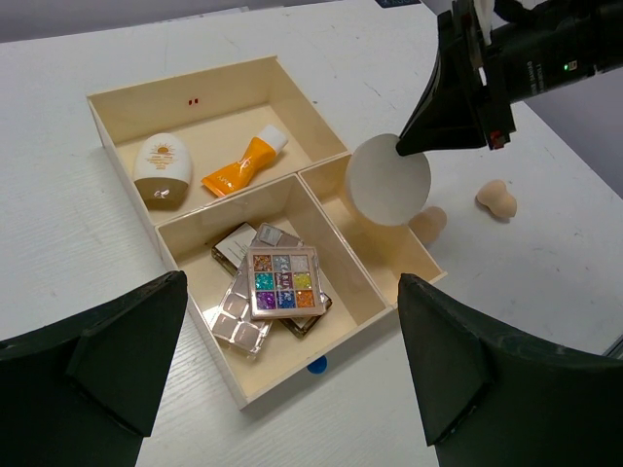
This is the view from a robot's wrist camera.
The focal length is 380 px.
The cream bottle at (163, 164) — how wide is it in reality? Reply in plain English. I'd say 2.3 in.
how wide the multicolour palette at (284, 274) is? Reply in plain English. Roughly 2.8 in.
